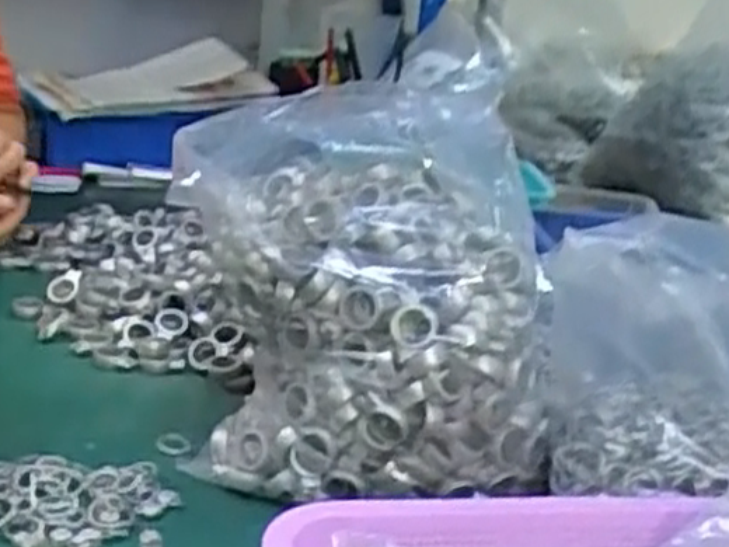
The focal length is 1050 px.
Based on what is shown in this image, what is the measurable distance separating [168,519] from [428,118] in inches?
11.40

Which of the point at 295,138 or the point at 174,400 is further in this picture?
the point at 174,400

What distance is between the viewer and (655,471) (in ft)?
1.928

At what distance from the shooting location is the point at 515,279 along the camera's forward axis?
62.2cm

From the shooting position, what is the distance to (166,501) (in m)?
0.614

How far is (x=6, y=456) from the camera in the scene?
0.638 m

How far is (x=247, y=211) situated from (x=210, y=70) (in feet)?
2.683

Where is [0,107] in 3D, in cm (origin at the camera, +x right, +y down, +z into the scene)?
(-38.1, -17.4, 110.3)

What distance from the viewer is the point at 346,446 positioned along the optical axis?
611 millimetres

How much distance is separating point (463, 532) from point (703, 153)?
101.0 centimetres

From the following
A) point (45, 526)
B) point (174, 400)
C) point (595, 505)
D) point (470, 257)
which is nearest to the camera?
point (595, 505)

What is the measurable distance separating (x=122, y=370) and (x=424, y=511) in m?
0.370

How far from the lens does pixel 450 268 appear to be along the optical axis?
0.612m

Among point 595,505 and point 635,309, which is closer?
point 595,505

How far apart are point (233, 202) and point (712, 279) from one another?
29.2 cm

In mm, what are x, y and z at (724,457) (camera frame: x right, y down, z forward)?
(204, 105, 597)

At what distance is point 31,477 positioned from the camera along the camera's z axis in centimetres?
61.6

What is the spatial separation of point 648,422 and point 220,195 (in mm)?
287

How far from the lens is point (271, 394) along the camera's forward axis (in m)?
0.657

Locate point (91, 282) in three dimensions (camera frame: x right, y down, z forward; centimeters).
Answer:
(-22.8, 0.8, 87.9)

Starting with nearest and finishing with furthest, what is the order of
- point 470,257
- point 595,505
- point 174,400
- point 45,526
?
point 595,505
point 45,526
point 470,257
point 174,400

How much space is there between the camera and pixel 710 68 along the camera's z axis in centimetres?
141.9

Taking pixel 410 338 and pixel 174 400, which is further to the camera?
pixel 174 400
